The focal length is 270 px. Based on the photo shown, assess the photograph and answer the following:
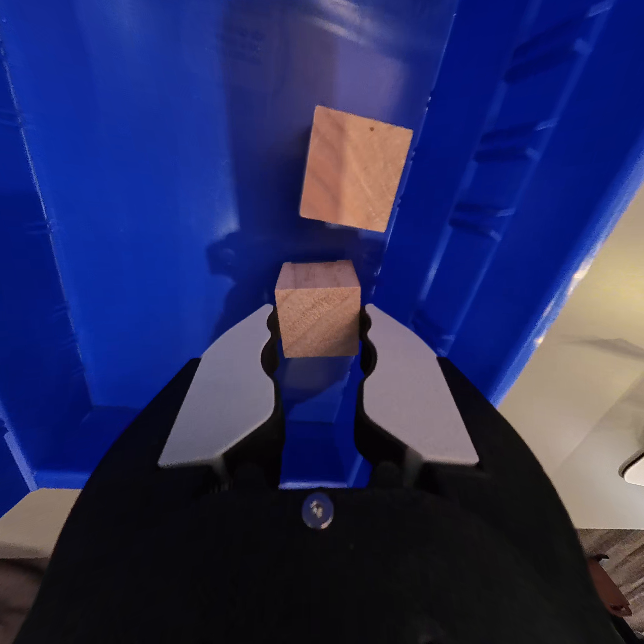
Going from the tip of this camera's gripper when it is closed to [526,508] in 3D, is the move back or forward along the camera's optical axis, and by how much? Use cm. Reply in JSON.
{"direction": "back", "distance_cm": 9.1}

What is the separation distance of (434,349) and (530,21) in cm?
10.9

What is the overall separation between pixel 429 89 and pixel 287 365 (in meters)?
0.17

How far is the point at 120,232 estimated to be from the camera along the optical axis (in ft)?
0.48

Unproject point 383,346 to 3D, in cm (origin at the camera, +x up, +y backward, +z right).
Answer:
(-0.9, -9.9, 2.3)

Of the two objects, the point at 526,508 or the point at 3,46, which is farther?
the point at 3,46

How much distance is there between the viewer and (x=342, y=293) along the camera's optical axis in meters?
0.12

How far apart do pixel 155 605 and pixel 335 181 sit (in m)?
0.12

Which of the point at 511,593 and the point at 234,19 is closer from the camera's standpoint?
the point at 511,593

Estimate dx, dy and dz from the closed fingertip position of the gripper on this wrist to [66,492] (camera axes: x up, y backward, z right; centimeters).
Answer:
(-16.0, -9.8, -22.8)

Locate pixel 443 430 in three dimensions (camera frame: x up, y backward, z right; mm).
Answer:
(-28, -69, 31)

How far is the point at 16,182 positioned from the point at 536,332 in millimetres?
216

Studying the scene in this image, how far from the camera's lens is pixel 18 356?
13.8 cm

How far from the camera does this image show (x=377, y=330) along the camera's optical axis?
10.8 cm

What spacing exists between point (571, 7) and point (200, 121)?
13.5cm

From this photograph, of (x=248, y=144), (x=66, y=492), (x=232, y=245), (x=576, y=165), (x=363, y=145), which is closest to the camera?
(x=576, y=165)

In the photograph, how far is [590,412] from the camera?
0.26m

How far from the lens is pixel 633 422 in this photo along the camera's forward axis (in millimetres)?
319

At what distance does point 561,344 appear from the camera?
214 millimetres

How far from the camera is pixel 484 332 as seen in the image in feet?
0.30

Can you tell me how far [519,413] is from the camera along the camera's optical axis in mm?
248

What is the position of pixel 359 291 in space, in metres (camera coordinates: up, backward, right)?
(0.013, -0.120, 0.016)

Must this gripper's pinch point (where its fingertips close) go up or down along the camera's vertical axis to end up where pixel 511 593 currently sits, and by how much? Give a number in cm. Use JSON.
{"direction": "down", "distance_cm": 4.7}

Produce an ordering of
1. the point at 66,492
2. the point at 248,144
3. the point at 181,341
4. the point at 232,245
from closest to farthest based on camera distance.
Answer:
the point at 248,144 < the point at 232,245 < the point at 181,341 < the point at 66,492

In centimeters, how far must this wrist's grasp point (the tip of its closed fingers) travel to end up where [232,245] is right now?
6.3

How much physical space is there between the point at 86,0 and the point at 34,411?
0.20 meters
